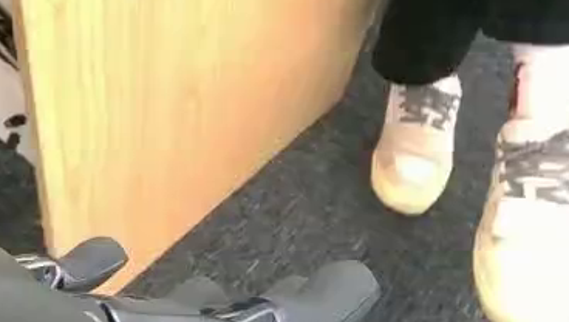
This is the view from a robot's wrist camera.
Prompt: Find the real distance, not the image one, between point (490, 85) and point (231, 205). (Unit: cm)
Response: ~54.9 cm

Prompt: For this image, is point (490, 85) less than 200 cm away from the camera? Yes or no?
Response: yes

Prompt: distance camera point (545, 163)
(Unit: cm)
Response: ~69.8 cm

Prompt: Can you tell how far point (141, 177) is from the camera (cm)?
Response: ~67.9 cm

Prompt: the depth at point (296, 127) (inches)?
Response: ~39.1 in

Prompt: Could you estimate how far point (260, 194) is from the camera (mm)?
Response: ~946 mm

